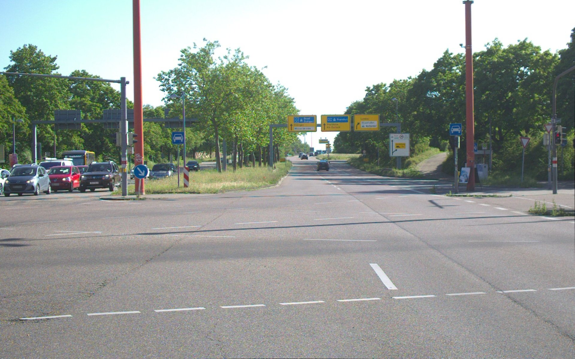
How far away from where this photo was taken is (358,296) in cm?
1198

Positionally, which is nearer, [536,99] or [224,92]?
[536,99]

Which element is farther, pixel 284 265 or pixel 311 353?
pixel 284 265

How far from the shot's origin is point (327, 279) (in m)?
13.6

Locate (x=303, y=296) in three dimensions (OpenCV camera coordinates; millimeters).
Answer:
(205, 1399, 12005)

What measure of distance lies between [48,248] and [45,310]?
7517 mm

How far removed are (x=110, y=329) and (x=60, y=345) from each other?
861mm

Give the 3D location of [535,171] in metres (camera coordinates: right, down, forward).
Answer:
(18.42, -0.31, 75.71)

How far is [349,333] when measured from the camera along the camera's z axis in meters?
9.44

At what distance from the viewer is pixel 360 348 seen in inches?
343

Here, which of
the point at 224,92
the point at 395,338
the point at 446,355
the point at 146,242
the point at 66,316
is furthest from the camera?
the point at 224,92

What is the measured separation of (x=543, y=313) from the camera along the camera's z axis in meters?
10.8

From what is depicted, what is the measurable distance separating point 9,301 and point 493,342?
5.54 m

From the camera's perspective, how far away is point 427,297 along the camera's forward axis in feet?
39.2

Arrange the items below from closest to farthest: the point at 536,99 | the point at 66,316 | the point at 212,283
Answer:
the point at 66,316 < the point at 212,283 < the point at 536,99

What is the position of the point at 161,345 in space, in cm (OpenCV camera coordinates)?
(-108, 147, 890)

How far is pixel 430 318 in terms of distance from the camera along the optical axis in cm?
1031

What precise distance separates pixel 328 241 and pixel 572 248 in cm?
457

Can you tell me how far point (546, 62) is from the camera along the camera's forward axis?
237 ft

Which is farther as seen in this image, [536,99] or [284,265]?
[536,99]

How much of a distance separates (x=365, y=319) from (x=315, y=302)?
1.32 meters

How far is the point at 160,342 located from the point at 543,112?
225 feet

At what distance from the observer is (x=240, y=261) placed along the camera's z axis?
52.2 ft
